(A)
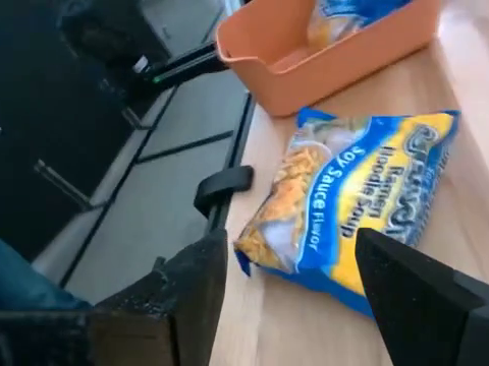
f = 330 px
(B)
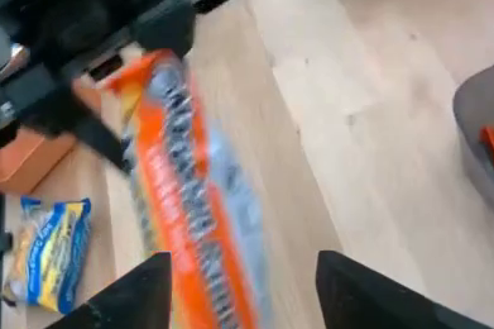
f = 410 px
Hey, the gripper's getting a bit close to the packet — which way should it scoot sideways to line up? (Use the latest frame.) left
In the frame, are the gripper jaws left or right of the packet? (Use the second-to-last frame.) left
